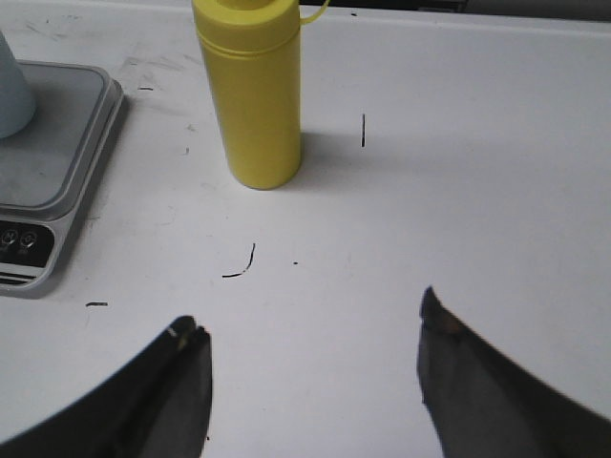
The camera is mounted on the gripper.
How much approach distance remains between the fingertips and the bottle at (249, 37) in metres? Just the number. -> 0.18
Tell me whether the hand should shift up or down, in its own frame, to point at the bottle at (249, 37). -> up
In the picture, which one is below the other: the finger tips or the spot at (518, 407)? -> the spot at (518, 407)
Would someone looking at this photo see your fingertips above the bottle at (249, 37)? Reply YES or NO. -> NO
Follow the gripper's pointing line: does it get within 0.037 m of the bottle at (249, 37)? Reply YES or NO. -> NO
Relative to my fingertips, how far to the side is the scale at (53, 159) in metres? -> 0.19 left
